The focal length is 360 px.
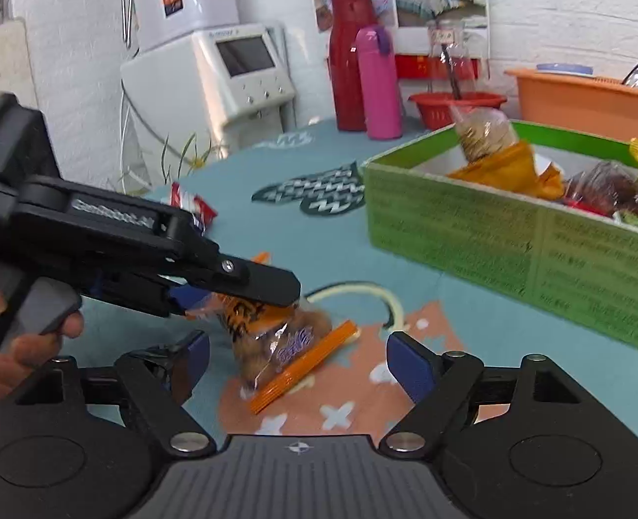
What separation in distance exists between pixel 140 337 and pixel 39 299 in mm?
103

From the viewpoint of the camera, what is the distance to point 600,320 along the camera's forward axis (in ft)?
0.537

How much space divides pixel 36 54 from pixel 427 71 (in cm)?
102.5

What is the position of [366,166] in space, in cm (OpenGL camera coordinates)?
(3.4, 6.6, -25.6)

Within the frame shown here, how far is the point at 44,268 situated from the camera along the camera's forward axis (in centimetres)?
13.3

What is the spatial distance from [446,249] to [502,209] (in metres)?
0.055

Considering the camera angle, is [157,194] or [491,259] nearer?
[491,259]

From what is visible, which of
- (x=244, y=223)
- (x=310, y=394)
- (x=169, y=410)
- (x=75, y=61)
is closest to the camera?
(x=169, y=410)

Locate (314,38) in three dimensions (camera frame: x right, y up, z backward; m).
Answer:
(-0.006, 0.524, -0.766)

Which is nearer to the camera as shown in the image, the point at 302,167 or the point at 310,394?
the point at 310,394

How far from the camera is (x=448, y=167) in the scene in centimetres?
34.2

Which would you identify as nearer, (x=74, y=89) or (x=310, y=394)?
(x=310, y=394)

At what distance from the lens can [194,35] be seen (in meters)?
0.659

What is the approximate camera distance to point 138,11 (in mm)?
724

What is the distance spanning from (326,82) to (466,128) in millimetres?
650

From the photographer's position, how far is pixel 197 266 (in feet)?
0.456

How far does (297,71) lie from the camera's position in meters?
0.841

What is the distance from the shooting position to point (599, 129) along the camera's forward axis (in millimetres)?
353

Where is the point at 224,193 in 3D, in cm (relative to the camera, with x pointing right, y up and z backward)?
(-12.2, 8.6, -46.4)

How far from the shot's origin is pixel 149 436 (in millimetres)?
59

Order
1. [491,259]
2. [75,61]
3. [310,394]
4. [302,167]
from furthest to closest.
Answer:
[75,61], [302,167], [491,259], [310,394]

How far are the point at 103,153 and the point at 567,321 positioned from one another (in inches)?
45.54

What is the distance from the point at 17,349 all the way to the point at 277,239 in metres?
0.237
